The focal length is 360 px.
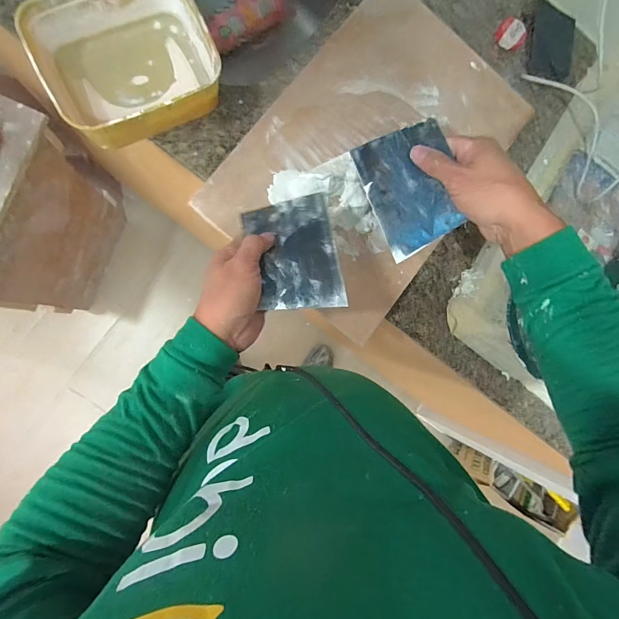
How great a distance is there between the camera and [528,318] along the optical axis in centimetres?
36.2

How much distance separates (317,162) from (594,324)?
0.372 meters

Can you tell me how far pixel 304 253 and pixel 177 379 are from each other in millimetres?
183

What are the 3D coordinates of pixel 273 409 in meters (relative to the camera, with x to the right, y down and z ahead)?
(-0.033, 0.093, 0.336)

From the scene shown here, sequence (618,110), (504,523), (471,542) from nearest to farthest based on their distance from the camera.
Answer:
(471,542), (504,523), (618,110)

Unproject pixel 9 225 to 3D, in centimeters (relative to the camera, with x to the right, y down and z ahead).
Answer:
(-63.1, -17.6, 75.8)

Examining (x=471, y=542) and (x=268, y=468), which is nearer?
(x=471, y=542)

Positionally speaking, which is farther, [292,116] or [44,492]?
[292,116]

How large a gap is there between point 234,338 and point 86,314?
3.740 feet

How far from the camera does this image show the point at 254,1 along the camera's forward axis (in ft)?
2.175

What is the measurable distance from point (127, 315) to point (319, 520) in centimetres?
127.2

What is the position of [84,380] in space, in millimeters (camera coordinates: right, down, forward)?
(-787, 248, 1259)

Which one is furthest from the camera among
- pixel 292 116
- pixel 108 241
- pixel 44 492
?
pixel 108 241

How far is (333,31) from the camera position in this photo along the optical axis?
52.0 centimetres

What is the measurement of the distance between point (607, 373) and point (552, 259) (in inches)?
4.24

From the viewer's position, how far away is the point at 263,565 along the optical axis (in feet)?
0.586

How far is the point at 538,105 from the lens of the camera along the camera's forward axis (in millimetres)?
584

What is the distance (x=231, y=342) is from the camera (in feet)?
1.164

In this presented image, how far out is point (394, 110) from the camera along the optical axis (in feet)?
1.706

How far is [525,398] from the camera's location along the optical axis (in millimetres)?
557

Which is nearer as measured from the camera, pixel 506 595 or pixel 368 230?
pixel 506 595

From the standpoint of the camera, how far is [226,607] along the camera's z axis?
6.32 inches

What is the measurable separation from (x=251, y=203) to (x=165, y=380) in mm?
266
